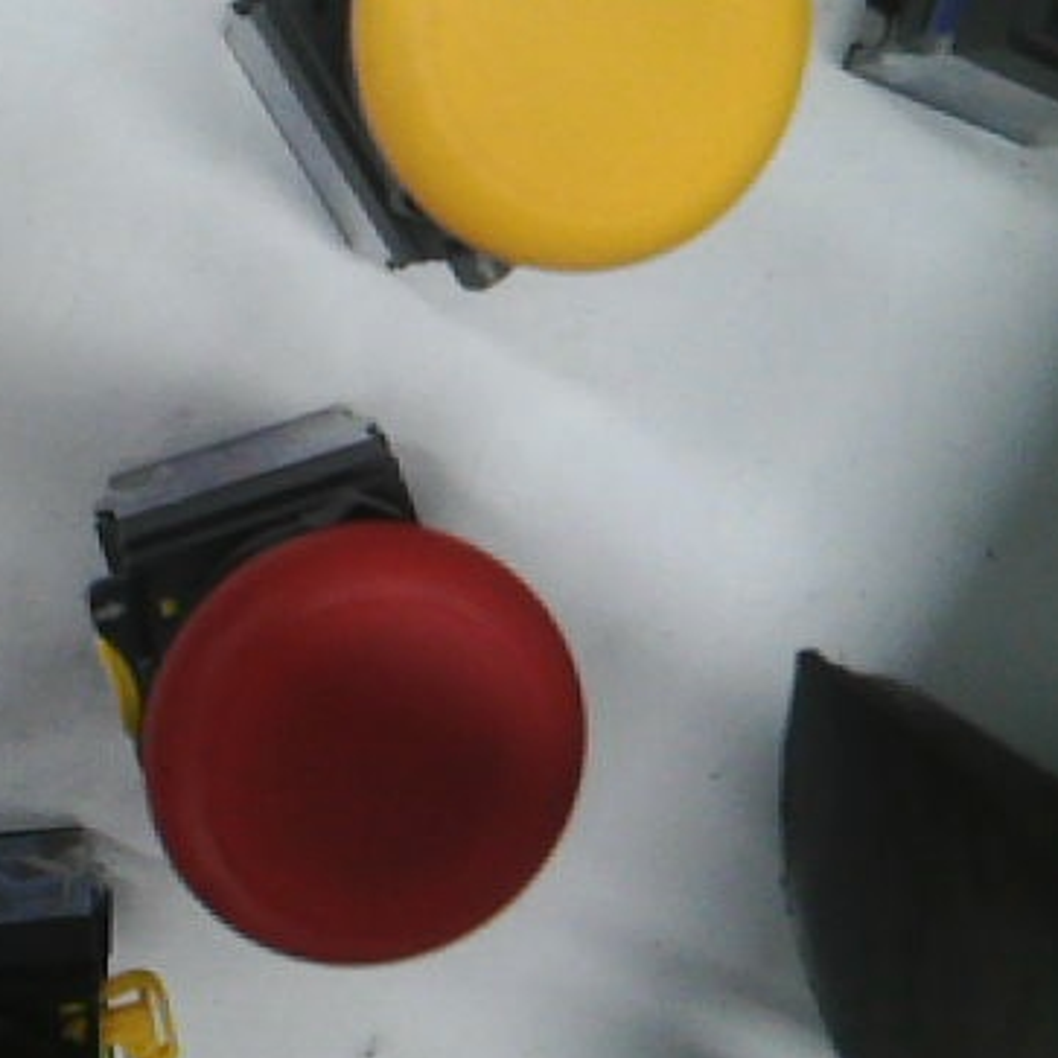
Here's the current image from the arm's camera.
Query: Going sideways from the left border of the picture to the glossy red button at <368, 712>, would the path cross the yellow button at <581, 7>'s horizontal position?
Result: no
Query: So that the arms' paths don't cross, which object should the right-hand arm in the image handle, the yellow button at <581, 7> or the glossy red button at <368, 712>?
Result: the yellow button
